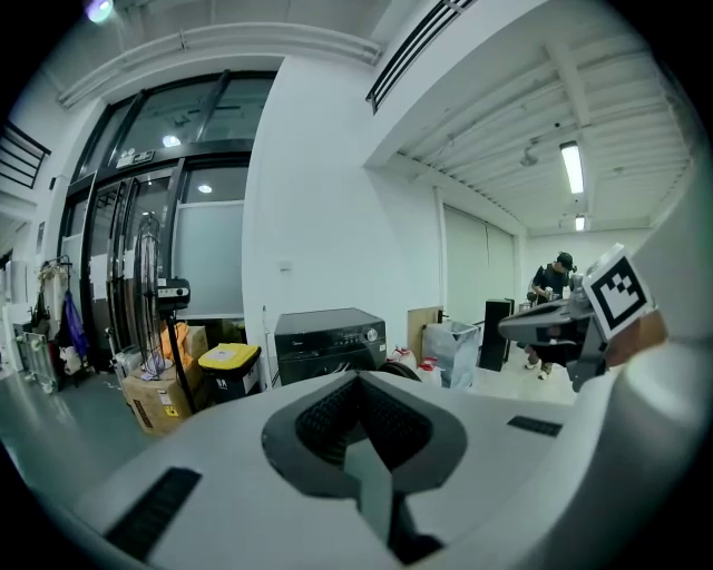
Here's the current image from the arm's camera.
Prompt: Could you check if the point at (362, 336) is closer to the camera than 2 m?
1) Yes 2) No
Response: 1

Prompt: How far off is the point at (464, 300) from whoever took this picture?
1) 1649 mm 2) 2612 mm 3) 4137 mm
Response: 2

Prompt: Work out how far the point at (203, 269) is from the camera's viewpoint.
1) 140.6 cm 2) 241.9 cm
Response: 1

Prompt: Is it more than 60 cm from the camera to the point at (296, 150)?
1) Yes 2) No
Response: 1

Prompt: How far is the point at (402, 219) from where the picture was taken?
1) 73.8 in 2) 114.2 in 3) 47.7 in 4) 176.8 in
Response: 1

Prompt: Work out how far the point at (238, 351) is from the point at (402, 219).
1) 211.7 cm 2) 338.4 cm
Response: 1

